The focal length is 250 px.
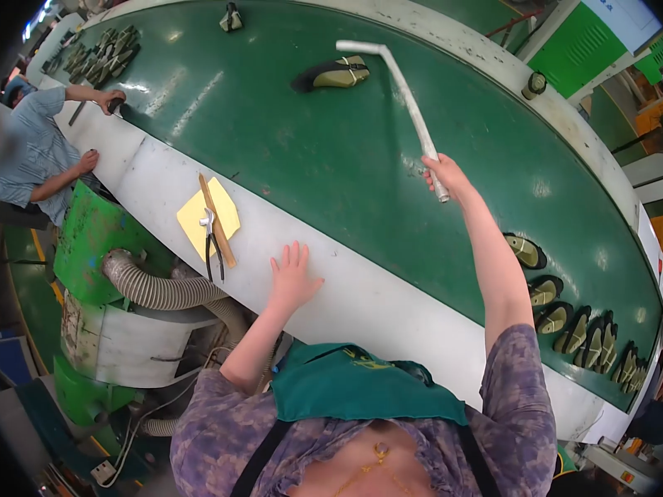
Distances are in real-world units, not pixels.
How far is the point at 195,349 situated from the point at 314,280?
3.414 ft

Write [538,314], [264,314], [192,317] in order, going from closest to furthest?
1. [264,314]
2. [538,314]
3. [192,317]

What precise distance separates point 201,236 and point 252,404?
1.538ft

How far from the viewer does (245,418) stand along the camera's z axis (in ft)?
0.663

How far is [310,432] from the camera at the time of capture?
0.644ft

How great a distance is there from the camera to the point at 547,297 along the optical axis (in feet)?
1.653

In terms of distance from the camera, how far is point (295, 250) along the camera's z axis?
0.580 m

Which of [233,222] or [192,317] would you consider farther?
[192,317]

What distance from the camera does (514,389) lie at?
0.628 feet

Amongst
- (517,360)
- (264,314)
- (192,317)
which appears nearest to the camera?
(517,360)

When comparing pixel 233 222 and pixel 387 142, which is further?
pixel 387 142

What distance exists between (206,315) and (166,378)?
1.384 feet

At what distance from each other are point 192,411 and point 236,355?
200mm

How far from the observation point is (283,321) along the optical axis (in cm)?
44.3

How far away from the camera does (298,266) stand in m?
0.538

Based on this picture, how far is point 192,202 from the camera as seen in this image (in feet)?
1.958

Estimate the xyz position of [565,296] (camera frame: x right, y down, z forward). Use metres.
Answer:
(0.772, 0.158, 0.558)

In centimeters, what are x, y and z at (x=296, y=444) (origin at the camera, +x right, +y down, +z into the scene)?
(-3.4, 17.7, 17.8)

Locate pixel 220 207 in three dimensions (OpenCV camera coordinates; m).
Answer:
(-0.282, -0.105, 0.594)

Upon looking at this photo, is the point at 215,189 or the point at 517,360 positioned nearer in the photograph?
the point at 517,360

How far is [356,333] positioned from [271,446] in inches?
16.53

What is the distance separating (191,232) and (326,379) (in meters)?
0.501

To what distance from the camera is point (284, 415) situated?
0.215 meters
